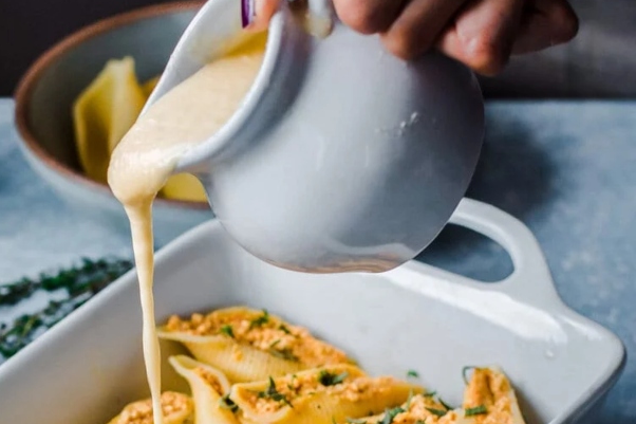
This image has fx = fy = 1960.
* **range the white ceramic pitcher seen at (331,131) to the stuffed pasta shell seen at (249,343):** 8.2 inches
* **point (245,187)-to-stuffed pasta shell seen at (249,343) depth gap:** 7.0 inches
* **3D distance between point (245,187) and point (204,389):** 6.3 inches
* **straight-line distance point (629,128) to point (378,85):** 15.7 inches
